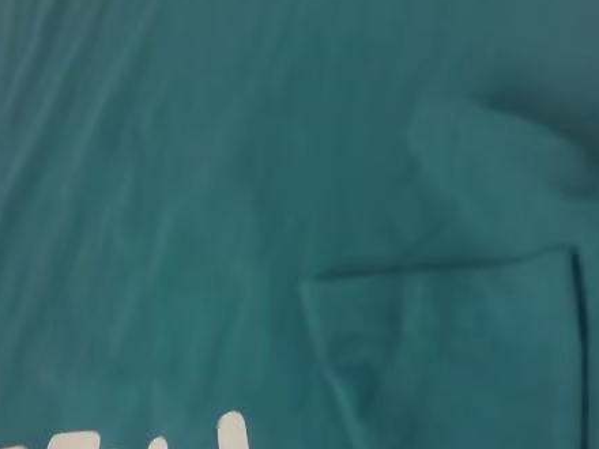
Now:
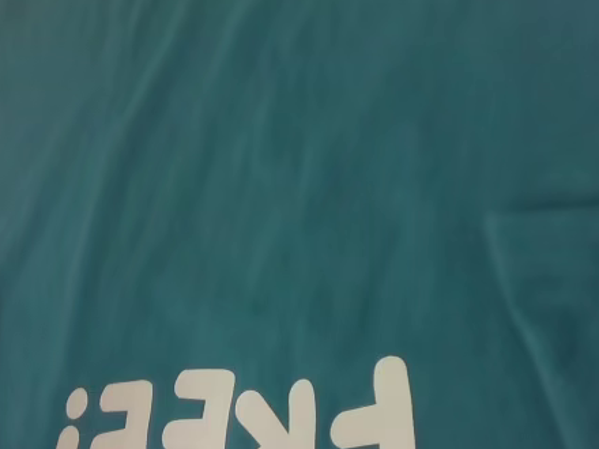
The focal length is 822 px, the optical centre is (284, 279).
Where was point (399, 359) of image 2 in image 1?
[239, 414]
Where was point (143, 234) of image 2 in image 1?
[18, 306]
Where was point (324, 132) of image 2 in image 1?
[175, 207]
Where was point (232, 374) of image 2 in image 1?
[97, 436]
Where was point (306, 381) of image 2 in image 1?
[162, 439]
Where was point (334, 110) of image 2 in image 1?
[183, 187]
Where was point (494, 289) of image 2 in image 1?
[314, 347]
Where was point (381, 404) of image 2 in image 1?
out of view
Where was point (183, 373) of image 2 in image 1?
[54, 437]
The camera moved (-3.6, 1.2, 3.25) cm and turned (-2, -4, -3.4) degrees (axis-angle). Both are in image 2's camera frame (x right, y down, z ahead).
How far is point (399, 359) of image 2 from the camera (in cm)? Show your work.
Match in image 1: (239, 414)
Lens distortion: small
With the camera's turn undone = (239, 414) rotated by (2, 4, 3.4) degrees = (289, 383)
Shift in x = 289 - 399 = -110 px
Pixels from centre = 289 - 284 = 5 px
Depth = (focal length · move right - pixels from centre · move ahead) / shift = (822 · (-3.6) - 5 · 3.25) / (-110) = (-2959.2 - 16.25) / (-110) = -2975.45 / (-110) = 27.0 cm
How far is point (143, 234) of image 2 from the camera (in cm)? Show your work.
Match in image 1: (18, 306)
Lens distortion: small
With the camera's turn undone = (18, 306) rotated by (2, 4, 3.4) degrees = (80, 263)
Shift in x = 80 - 143 = -63 px
Pixels from centre = 80 - 284 = -204 px
Depth = (focal length · move right - pixels from centre · move ahead) / shift = (822 · (-3.6) - (-204) · 3.25) / (-63) = (-2959.2 - (-663)) / (-63) = -2296.2 / (-63) = 36.4 cm
